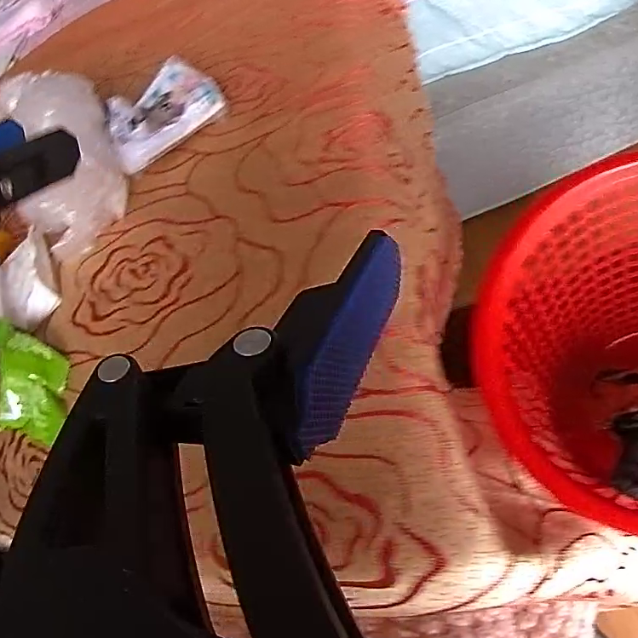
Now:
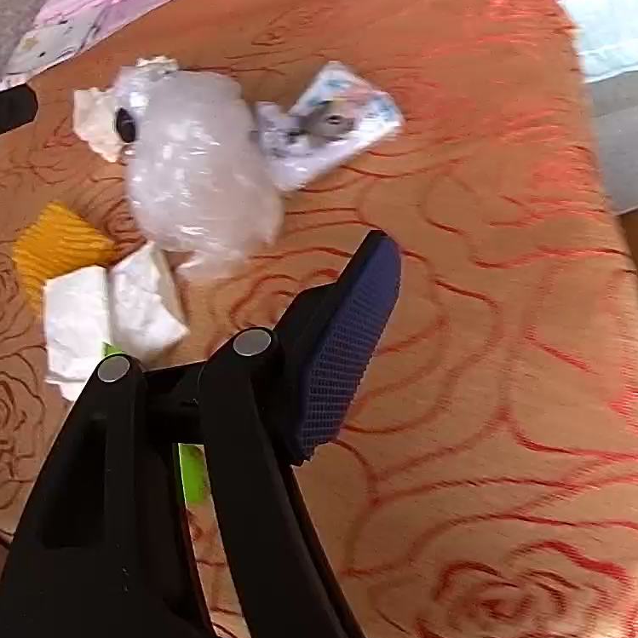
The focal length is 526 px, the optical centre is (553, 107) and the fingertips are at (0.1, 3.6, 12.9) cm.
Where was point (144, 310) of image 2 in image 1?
[27, 287]
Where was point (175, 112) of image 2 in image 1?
[37, 108]
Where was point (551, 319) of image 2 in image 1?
[323, 265]
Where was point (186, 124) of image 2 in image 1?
[45, 118]
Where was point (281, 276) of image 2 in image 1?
[127, 246]
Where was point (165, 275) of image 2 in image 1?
[43, 255]
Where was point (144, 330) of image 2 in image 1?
[26, 304]
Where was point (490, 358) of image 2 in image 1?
[271, 301]
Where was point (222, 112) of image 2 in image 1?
[76, 105]
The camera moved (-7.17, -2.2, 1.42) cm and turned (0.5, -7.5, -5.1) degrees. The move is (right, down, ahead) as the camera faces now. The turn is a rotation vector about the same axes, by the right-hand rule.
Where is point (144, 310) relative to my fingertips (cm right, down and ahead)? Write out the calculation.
Same point in image 1: (27, 287)
Lens distortion: noticeable, but triangulation still works here
Without the rotation = (27, 287) rotated by (-0.5, 7.5, 5.1) degrees = (136, 232)
Shift in y = 232 - 310 = -78 px
Pixels from centre = 232 - 107 = 125 px
Depth = (focal length * move down - pixels from centre * move ahead) / shift = (526 * (-2.2) - 125 * 1.42) / (-78) = (-1157.2 - 177.5) / (-78) = -1334.7 / (-78) = 17.1 cm
Right of the camera ~ -18.6 cm
Down from the camera ~ 9.2 cm
From the fingertips = (right, down, depth) - fingertips = (-18.6, 9.2, 17.1) - (0.1, 3.6, 12.9) = (-18.7, 5.6, 4.2) cm
Between the fingers? no
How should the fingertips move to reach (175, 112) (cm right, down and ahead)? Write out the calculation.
Same point in image 1: (37, 108)
Lens distortion: too large to triangulate
Depth by eye ~ 18.1 cm
Right of the camera ~ -16.0 cm
Down from the camera ~ 0.2 cm
From the fingertips = (right, down, depth) - fingertips = (-16.0, 0.2, 18.1) - (0.1, 3.6, 12.9) = (-16.1, -3.4, 5.2) cm
Between the fingers? no
